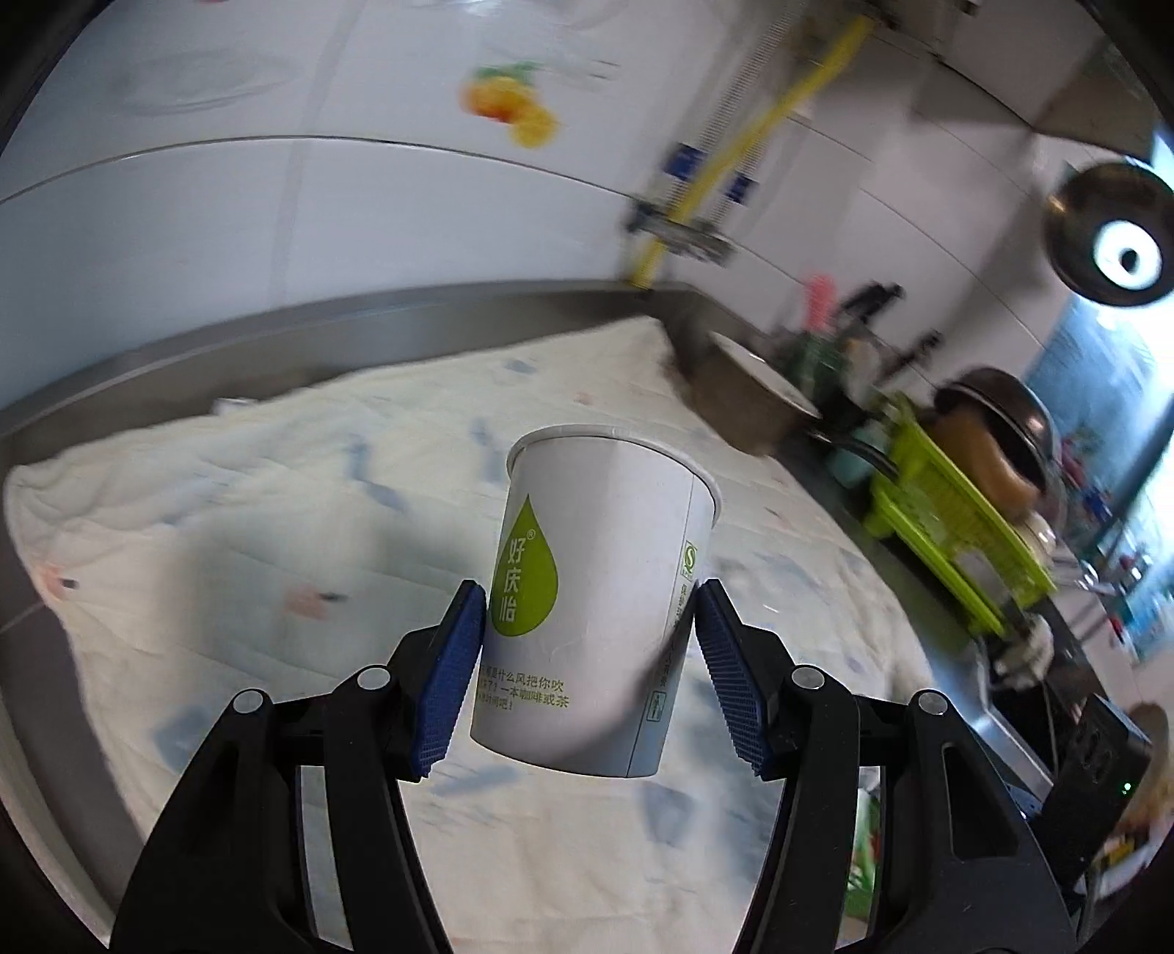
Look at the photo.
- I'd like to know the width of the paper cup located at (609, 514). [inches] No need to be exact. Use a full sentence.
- The real-world width of the paper cup located at (609, 514) is close to 2 inches.
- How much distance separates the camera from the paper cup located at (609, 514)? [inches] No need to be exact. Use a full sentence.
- From the viewpoint of this photo, the paper cup located at (609, 514) is 4 inches away.
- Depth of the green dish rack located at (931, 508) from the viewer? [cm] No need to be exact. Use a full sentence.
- The camera sees the green dish rack located at (931, 508) at a depth of 54 centimeters.
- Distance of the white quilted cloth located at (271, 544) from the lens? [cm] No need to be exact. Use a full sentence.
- The white quilted cloth located at (271, 544) has a depth from the camera of 22 centimeters.
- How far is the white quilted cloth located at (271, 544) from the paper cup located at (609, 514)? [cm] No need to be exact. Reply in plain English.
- Straight-line distance, the white quilted cloth located at (271, 544) to the paper cup located at (609, 514): 23 centimeters.
